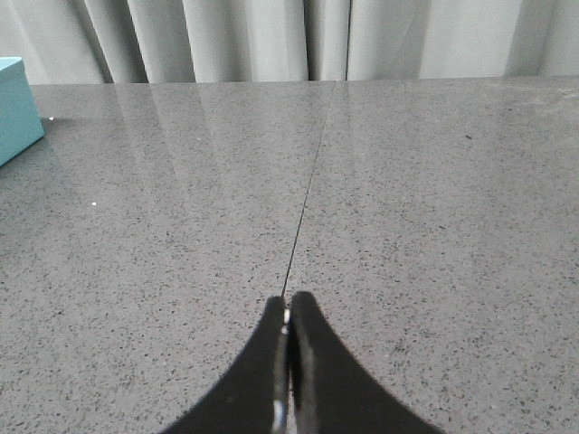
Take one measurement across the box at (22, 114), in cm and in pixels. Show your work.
True size ≈ 10.7 cm
Edges: (22, 61), (22, 150)
Apparent size = 150 − 61 = 89 px
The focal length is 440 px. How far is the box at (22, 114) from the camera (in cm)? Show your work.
Depth = focal length × true size ÷ apparent size = 440 × 10.7 ÷ 89 = 52.9 cm
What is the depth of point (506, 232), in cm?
36.9
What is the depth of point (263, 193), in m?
0.447
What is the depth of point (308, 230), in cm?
39.3
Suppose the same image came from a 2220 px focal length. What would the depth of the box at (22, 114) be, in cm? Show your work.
Depth = focal length × true size ÷ apparent size = 2220 × 10.7 ÷ 89 = 266.9 cm
